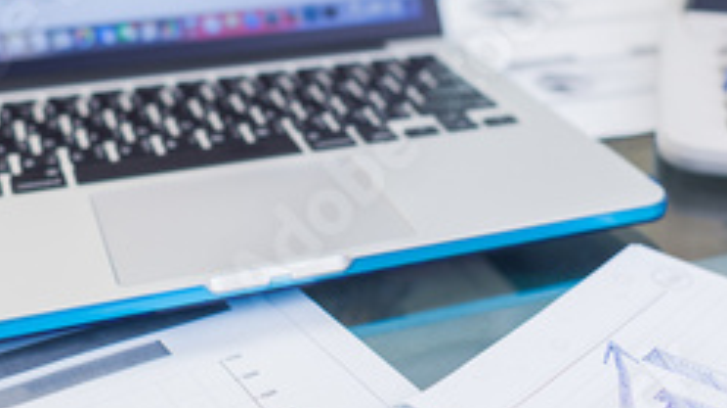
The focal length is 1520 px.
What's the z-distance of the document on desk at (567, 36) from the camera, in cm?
Around 76.5 cm.

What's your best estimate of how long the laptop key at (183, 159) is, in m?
Approximately 0.081 m.

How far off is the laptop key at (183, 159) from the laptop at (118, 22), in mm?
About 104 mm apart.

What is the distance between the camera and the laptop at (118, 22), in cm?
63.9 cm, roughly.

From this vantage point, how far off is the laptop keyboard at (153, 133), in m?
Roughly 0.579 m.

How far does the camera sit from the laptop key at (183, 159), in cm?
It's 56.2 cm away.

